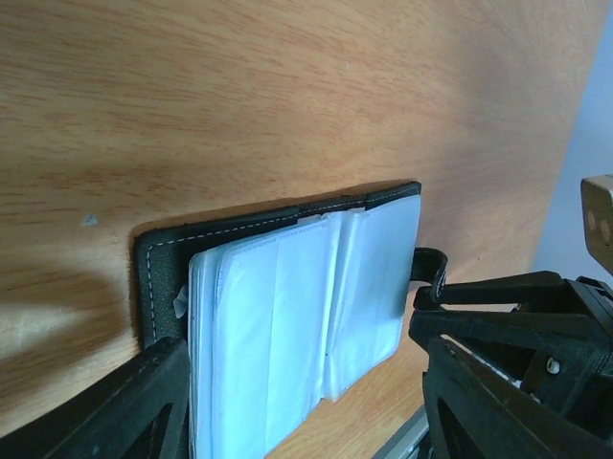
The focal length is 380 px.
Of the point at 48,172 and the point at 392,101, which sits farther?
the point at 392,101

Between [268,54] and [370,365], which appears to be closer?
[268,54]

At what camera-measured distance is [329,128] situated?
140 mm

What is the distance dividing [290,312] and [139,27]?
3.83 inches

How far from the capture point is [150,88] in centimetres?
8.9

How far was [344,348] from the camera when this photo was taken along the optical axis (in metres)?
0.175

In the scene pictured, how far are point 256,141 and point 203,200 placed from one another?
0.025 metres

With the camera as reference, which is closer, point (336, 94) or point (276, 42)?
point (276, 42)

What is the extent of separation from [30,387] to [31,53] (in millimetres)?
73

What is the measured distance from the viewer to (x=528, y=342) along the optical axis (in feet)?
0.550

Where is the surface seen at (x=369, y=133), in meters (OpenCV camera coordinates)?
(0.028, -0.040, 0.161)

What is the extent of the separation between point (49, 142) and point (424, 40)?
6.40 inches

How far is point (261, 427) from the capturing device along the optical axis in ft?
0.456

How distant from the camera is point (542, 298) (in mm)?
204

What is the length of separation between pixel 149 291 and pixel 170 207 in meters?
0.023

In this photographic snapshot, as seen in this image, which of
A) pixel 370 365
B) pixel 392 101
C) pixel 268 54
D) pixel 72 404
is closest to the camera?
pixel 72 404

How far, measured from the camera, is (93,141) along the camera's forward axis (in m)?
0.083

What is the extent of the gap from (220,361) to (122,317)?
0.032 metres

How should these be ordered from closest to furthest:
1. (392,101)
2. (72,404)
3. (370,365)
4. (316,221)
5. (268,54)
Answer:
(72,404) < (268,54) < (316,221) < (392,101) < (370,365)

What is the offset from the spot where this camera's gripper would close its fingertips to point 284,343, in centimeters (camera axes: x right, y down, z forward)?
(-0.7, 0.9, 4.2)

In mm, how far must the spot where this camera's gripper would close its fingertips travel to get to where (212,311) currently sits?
30

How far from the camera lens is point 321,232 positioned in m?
0.139

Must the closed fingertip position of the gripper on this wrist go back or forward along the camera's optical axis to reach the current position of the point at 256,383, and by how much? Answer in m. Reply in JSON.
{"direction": "forward", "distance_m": 0.034}

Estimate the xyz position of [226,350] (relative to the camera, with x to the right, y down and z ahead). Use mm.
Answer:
(-23, 37, 113)

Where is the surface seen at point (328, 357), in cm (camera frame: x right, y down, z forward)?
(1.1, 5.8, 16.7)

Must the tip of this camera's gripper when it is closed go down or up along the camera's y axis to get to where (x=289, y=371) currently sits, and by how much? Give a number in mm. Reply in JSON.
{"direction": "down", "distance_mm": 22}

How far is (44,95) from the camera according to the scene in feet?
0.242
